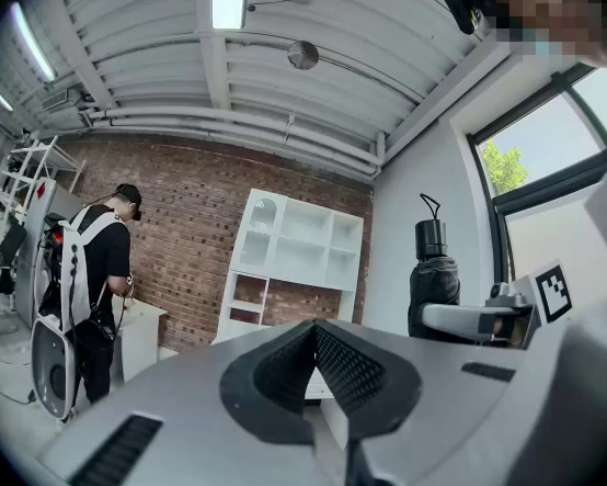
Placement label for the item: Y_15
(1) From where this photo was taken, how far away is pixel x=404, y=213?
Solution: 4.4 feet, roughly.
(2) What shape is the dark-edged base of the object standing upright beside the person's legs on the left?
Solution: A rounded oval
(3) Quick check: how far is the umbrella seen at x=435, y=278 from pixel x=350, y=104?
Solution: Straight line: 5.8 feet.
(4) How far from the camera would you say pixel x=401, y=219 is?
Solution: Around 4.5 feet.
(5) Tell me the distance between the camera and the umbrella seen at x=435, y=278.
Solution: Maybe 0.5 feet.
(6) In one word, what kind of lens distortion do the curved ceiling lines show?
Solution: Fisheye
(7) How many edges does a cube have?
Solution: 12 edges
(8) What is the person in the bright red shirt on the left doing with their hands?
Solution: The person's shirt is black, not red, and they seem to be handling something in front of them.
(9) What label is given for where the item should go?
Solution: Y_15
